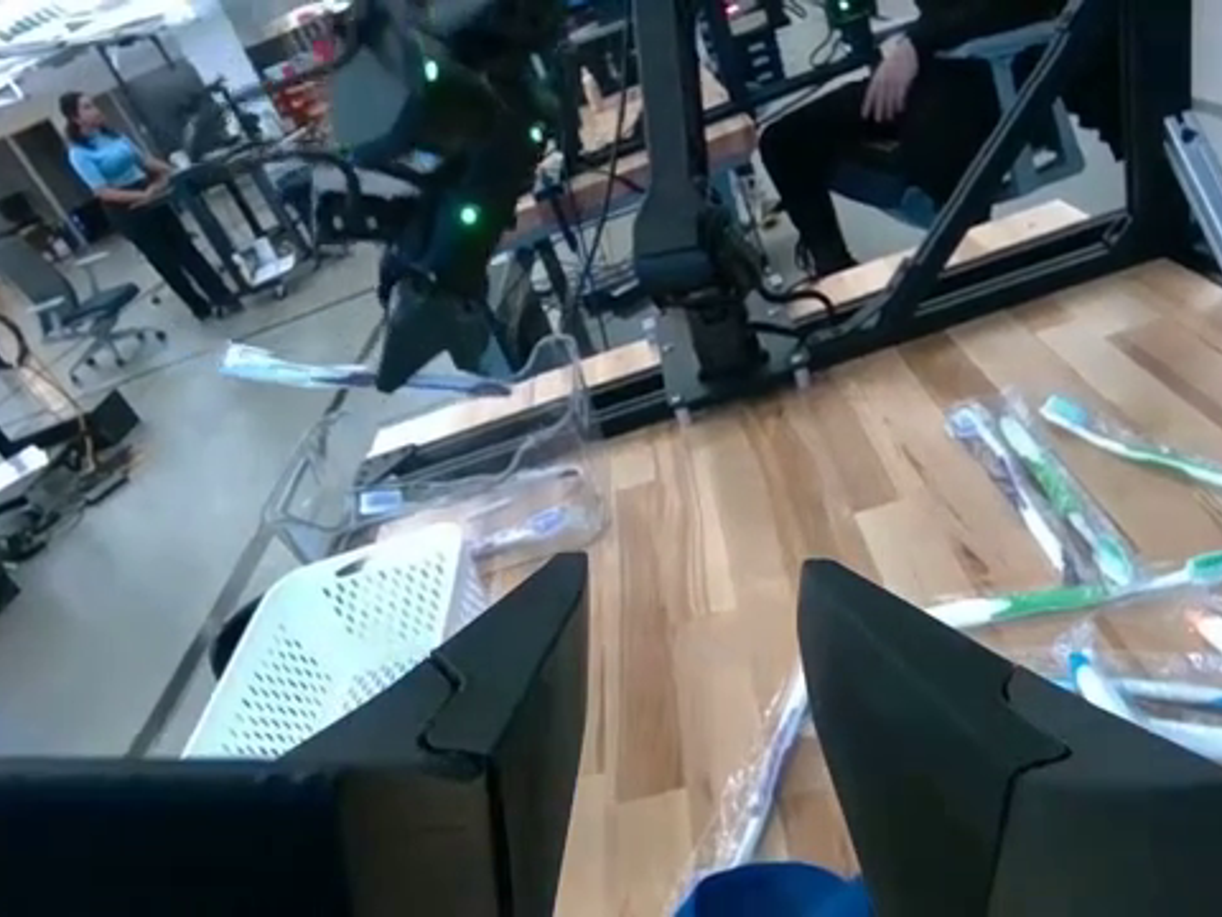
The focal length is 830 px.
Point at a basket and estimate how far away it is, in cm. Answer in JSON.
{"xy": [360, 612], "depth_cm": 57.5}
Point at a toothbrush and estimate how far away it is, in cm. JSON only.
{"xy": [1113, 559], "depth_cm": 43.2}
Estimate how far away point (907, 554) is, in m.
0.498
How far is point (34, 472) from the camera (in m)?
3.775
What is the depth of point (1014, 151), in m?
0.624
